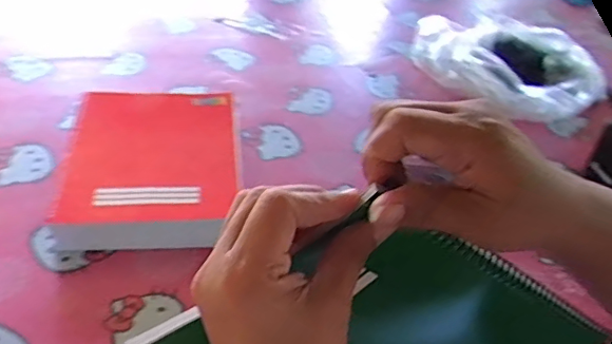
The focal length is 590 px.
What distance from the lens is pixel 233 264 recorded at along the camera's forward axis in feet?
0.764

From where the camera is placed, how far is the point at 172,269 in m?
0.615

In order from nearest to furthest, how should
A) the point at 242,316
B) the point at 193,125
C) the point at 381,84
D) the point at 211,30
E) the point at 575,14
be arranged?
the point at 242,316 < the point at 193,125 < the point at 381,84 < the point at 211,30 < the point at 575,14

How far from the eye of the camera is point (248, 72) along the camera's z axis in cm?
95.7

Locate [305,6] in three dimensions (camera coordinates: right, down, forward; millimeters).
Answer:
(-1, -329, 1177)

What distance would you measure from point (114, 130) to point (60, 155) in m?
0.073

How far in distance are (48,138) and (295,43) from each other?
46.2 cm

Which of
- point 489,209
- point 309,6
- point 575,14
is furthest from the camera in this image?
point 575,14

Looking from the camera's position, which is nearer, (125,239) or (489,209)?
(489,209)

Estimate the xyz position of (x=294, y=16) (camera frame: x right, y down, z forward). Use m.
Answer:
(-0.021, -0.300, 1.138)

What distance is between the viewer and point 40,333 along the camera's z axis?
21.50 inches

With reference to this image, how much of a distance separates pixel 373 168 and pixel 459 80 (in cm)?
73.2

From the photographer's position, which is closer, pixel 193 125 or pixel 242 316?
pixel 242 316

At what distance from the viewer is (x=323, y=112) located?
889 millimetres

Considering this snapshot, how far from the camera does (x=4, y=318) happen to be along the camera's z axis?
21.80 inches

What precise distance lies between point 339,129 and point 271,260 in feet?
2.089

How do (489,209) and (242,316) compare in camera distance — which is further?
(489,209)

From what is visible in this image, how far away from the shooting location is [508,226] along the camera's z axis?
0.882ft

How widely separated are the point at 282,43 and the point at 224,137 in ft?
1.205

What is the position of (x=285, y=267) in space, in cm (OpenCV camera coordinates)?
(-0.8, 3.9, 24.1)

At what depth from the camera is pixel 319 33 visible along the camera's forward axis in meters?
1.082

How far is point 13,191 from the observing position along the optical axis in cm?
68.9

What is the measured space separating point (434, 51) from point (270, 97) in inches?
11.78
